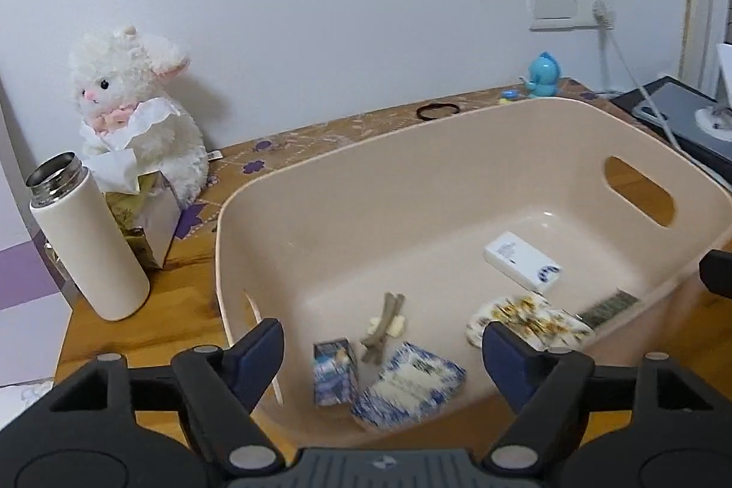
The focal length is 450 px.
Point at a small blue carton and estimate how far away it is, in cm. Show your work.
Position in the image: (334, 372)
Opposite edges: (312, 373), (356, 371)
Apparent size = sqrt((356 - 312)^2 + (373 - 371)^2) = 44 px
Real size: about 2.9 cm
Distance = focal length * real size / apparent size = 450 * 2.9 / 44 = 29.7 cm
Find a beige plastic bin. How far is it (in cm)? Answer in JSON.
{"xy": [701, 190], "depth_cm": 24.5}
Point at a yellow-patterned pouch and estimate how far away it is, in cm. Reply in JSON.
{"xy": [528, 318], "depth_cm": 29.1}
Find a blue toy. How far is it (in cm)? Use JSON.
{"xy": [546, 74], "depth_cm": 58.5}
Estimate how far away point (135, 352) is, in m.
0.332
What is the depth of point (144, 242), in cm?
39.2
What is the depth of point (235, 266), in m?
0.257
